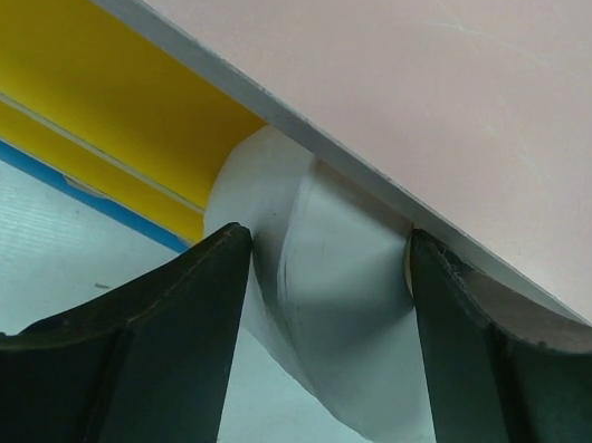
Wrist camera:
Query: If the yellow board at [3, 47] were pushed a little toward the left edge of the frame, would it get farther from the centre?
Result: yes
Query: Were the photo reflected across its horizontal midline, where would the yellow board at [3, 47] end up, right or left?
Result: left
